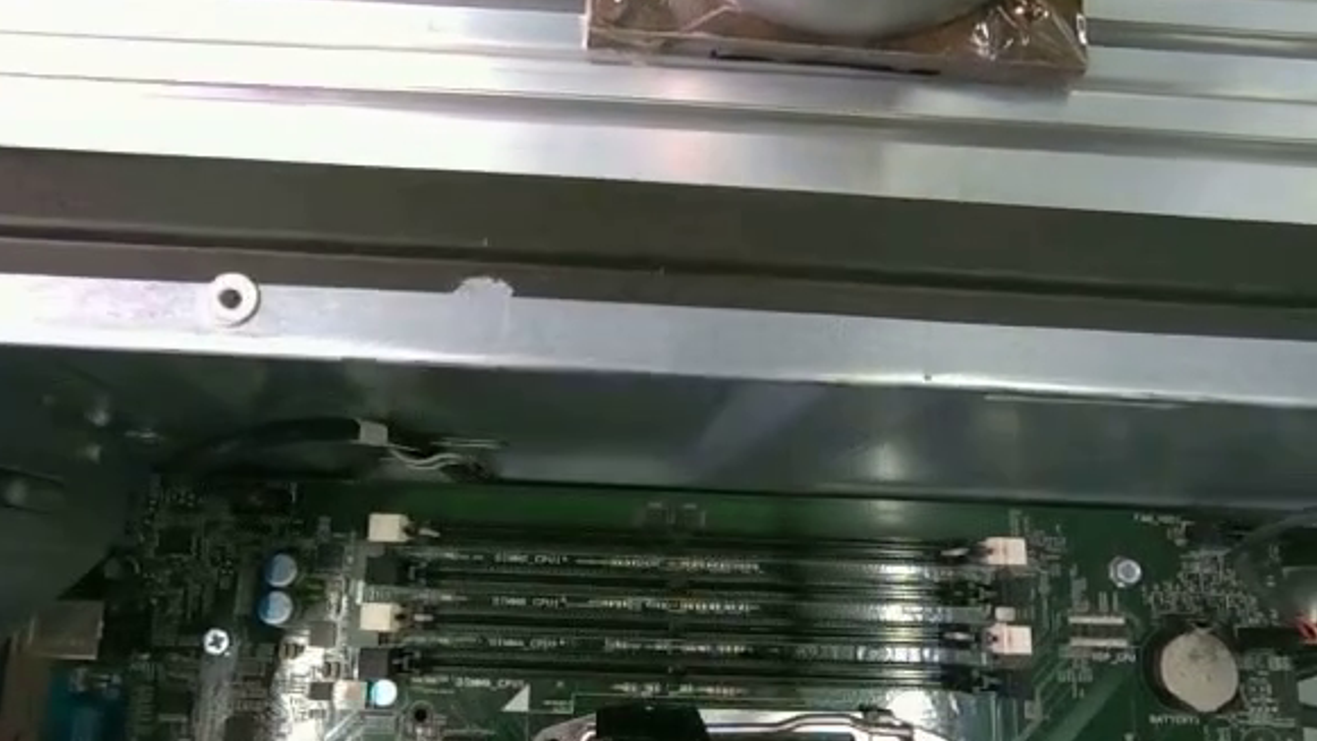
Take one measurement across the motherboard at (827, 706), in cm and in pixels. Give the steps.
Real size ~ 30.8 cm
Endpoints: (50, 708), (1297, 705)
Size in the image = sqrt((1297 - 50)**2 + (708 - 705)**2) = 1247 px
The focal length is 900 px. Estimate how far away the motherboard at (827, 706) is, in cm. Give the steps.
Distance = focal length * real size / size in the image = 900 * 30.8 / 1247 = 22.2 cm
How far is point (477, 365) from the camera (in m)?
0.083
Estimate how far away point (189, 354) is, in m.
0.084
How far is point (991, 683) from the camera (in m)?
0.213
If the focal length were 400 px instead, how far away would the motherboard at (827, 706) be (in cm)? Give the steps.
Distance = focal length * real size / size in the image = 400 * 30.8 / 1247 = 9.9 cm
